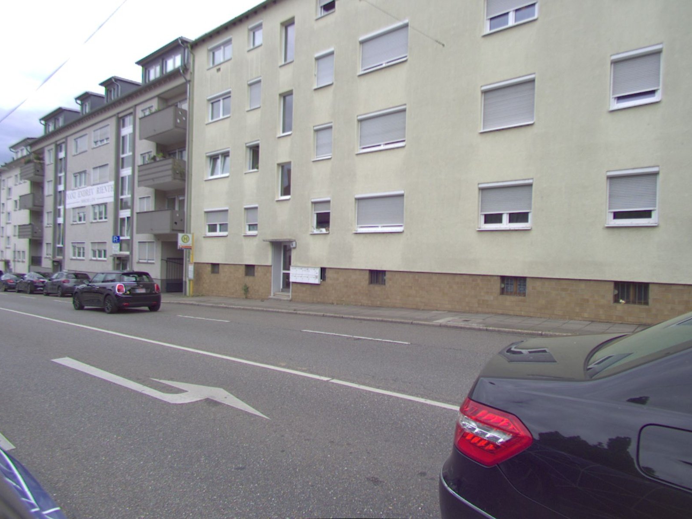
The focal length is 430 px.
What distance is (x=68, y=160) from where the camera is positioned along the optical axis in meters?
36.7

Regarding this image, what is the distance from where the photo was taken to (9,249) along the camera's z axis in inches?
1899

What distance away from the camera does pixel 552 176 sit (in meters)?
11.7

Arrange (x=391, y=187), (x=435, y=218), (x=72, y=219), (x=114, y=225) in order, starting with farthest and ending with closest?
1. (x=72, y=219)
2. (x=114, y=225)
3. (x=391, y=187)
4. (x=435, y=218)

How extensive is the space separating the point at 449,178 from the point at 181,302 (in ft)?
43.9

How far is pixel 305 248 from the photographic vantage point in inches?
705

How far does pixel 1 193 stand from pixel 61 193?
66.3ft

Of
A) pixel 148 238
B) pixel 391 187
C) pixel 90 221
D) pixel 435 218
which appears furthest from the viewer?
pixel 90 221

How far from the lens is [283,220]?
18.9 m

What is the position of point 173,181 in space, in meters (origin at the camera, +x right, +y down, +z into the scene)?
(-9.38, -4.09, 23.72)

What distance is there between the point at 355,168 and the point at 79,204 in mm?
28415

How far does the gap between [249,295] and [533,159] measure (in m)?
13.6

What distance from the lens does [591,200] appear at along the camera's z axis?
11.0 meters

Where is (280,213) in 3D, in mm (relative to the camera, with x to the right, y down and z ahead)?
(-2842, -1953, 18945)

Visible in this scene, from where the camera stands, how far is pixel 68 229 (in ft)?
119

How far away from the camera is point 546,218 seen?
38.5ft

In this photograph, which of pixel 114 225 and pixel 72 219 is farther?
pixel 72 219

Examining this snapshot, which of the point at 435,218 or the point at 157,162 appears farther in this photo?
the point at 157,162

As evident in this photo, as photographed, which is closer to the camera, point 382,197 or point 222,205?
point 382,197

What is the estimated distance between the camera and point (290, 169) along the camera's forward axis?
18.5 meters

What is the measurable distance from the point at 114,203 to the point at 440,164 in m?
25.3

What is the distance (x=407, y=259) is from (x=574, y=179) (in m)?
5.61

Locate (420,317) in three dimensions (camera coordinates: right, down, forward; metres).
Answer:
(2.24, 1.69, 12.82)
